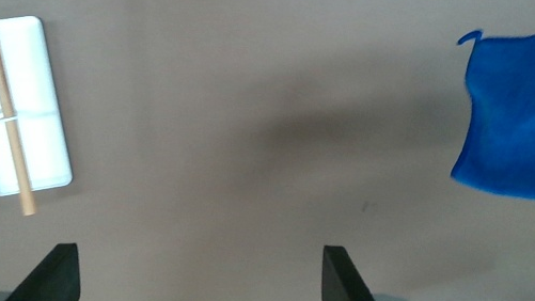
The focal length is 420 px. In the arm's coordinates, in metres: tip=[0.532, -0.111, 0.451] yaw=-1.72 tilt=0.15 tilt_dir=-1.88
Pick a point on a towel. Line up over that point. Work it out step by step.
Towel: pixel (520, 69)
Going straight down, the gripper lands at: (173, 123)
Offset right in the image ≈ 0.315 m
Offset up in the image ≈ 0.074 m
Image right, in the arm's axes = (cos(yaw), sin(yaw)) = (cos(-1.72), sin(-1.72)) = (-0.149, -0.989)
Image up, in the arm's axes = (-sin(yaw), cos(yaw)) = (0.989, -0.149)
Move = offset right · image right + offset up · image up = 0.315 · (-0.149, -0.989) + 0.074 · (0.989, -0.149) = (0.026, -0.323) m
Goal = tip + move = (0.532, -0.111) + (0.026, -0.323) = (0.558, -0.434) m
Distance to move = √(0.026² + (-0.323)²) = 0.324 m
Already lined up (within 0.02 m)? 0.324 ≥ 0.02, so no
